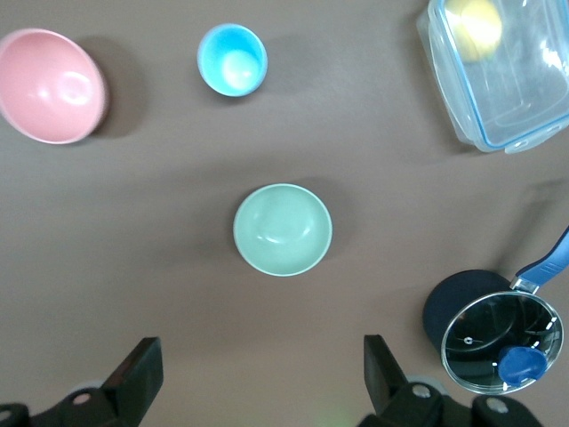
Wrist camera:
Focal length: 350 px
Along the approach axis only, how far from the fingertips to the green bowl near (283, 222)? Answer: About 365 mm.
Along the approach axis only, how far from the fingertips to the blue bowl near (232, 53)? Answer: About 322 mm.
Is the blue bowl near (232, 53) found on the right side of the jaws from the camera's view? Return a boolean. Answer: False
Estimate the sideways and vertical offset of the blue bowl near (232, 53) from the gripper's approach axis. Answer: Left: 58 mm, up: 238 mm.
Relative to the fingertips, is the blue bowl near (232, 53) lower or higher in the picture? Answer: Higher.
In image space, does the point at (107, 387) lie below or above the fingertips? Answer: Below.
